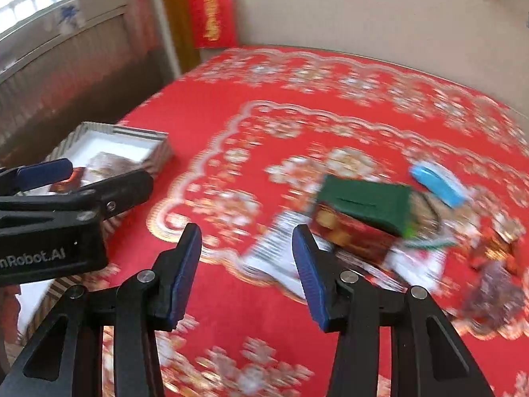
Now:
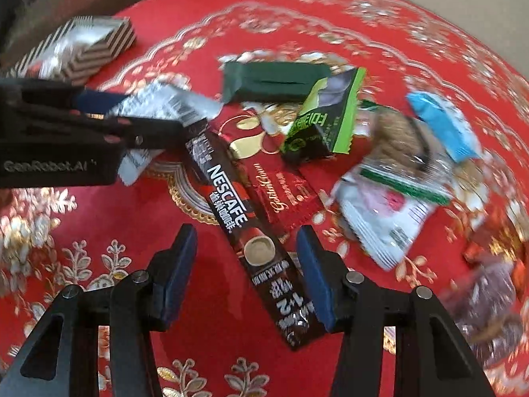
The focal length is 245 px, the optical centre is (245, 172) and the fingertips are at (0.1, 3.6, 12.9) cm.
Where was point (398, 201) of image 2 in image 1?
[425, 253]
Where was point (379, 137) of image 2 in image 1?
[404, 216]
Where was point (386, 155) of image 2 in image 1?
[415, 230]
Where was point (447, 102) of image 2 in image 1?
[438, 166]
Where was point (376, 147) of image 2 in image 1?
[405, 225]
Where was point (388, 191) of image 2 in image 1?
[418, 250]
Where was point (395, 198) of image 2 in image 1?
[423, 252]
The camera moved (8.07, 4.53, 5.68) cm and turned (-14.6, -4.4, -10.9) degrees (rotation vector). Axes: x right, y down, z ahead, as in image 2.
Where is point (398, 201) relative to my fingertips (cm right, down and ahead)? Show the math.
Same point in image 1: (425, 253)
Lens distortion: too large to triangulate
Estimated depth ≈ 11.6 cm
Right of the camera ≈ 8.4 cm
Down from the camera ≈ 1.6 cm
Offset = (right, down, depth) - fingertips = (8.4, 1.6, 11.6) - (0.1, 3.6, 12.9) = (8.3, -2.0, -1.3) cm
Between the fingers? no
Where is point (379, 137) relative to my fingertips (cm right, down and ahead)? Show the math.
Same point in image 1: (404, 216)
Lens distortion: too large to triangulate
Estimated depth ≈ 12.2 cm
Right of the camera ≈ 7.5 cm
Down from the camera ≈ -2.0 cm
Offset = (right, down, depth) - fingertips = (7.5, -2.0, 12.2) - (0.1, 3.6, 12.9) = (7.4, -5.6, -0.7) cm
Between the fingers? no
